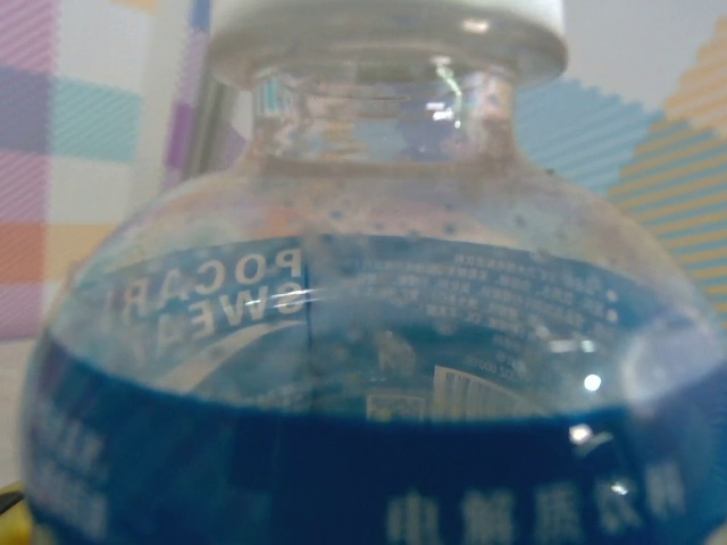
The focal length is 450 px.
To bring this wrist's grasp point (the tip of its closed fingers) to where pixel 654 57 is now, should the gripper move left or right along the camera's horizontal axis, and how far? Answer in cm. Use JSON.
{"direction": "right", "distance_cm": 15.2}

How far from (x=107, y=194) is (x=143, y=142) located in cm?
8.1

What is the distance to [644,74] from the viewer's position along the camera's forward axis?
0.762 feet

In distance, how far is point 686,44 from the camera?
21.8 cm

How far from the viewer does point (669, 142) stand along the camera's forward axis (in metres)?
0.227

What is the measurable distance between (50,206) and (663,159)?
606 millimetres

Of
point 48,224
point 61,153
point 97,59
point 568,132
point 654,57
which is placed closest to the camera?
point 654,57

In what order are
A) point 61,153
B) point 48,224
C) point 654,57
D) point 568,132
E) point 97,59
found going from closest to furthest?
1. point 654,57
2. point 568,132
3. point 97,59
4. point 61,153
5. point 48,224

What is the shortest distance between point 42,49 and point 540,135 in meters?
0.480

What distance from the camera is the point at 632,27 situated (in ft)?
0.770

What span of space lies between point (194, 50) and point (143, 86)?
7.4cm

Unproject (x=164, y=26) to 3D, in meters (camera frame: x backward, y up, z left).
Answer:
(-0.492, 0.276, 0.216)

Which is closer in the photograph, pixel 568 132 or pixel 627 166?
pixel 627 166

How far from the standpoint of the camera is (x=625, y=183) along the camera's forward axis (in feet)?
0.797

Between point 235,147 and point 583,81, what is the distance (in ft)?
1.380

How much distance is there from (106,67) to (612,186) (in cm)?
51.0

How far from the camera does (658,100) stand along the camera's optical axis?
22.8 cm

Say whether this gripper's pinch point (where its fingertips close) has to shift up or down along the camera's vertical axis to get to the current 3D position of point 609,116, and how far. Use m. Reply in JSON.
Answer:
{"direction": "up", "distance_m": 0.123}

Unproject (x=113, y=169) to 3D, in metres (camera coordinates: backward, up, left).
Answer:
(-0.548, 0.129, 0.303)

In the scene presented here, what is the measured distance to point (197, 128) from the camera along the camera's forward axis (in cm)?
55.7

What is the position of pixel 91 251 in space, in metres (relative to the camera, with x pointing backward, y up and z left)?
(-0.589, 0.030, 0.354)

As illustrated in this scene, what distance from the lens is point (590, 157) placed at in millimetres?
255

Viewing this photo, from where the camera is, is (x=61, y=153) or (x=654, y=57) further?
(x=61, y=153)

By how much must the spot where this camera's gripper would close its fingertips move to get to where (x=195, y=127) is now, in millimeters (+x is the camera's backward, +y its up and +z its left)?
(-464, 219, 205)

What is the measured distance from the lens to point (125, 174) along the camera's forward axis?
56.0cm

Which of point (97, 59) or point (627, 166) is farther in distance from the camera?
point (97, 59)

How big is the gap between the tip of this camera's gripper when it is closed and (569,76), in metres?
0.256
